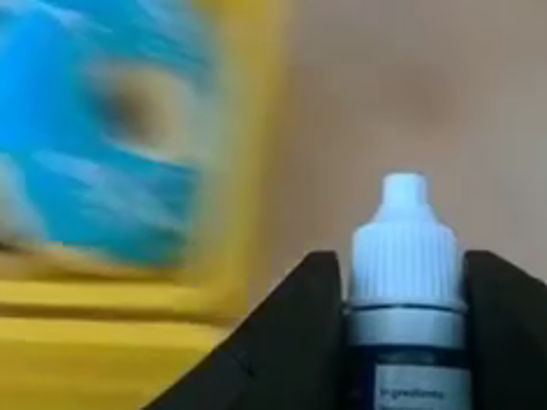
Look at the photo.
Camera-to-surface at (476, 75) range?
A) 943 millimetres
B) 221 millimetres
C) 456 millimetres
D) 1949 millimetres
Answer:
B
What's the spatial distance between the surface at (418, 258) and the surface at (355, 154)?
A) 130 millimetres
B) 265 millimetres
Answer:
A
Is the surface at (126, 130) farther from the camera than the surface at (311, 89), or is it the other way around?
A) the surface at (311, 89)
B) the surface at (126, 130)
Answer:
A
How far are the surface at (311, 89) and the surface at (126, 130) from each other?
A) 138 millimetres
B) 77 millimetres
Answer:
B
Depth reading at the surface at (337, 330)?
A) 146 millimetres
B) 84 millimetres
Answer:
B
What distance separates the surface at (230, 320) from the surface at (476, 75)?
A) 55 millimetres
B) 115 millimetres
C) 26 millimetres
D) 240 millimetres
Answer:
B
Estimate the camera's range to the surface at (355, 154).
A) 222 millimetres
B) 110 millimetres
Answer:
A
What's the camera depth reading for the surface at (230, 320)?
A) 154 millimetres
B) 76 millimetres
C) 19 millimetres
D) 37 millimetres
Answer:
A
